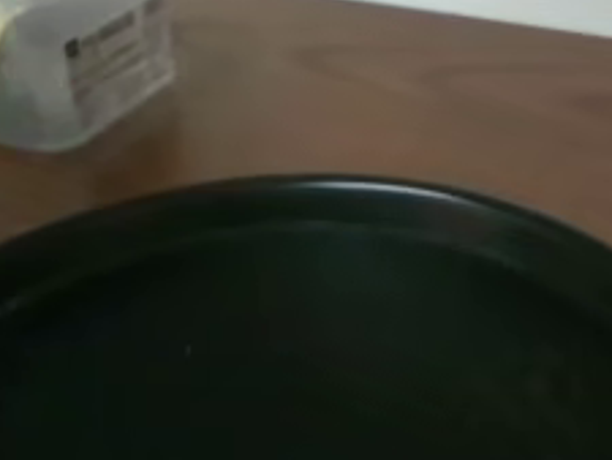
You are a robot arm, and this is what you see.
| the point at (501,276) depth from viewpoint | 0.39 m |
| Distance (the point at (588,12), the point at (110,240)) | 0.37 m |
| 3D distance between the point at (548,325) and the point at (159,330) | 0.16 m |
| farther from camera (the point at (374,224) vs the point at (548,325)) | The point at (374,224) |
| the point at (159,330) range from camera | 0.38 m |
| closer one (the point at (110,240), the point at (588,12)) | The point at (110,240) |
